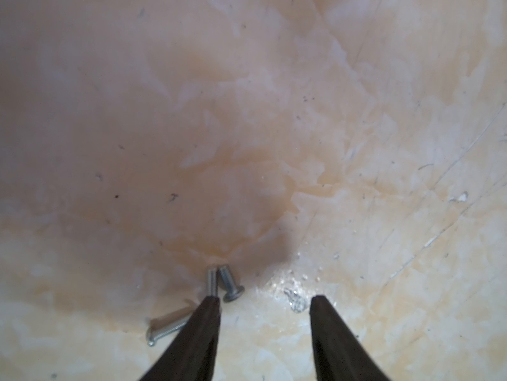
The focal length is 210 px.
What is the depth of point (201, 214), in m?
0.103
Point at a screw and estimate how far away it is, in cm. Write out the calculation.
Pixel: (235, 290)
Edges: (229, 268), (234, 299)
Span in the image = √((234 − 229)² + (299 − 268)²) = 31 px
Real span ≈ 1.7 cm
Depth = focal length × real span ÷ span in the image = 210 × 1.7 ÷ 31 = 11.5 cm
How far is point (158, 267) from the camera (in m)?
0.102
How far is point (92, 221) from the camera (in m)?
0.094
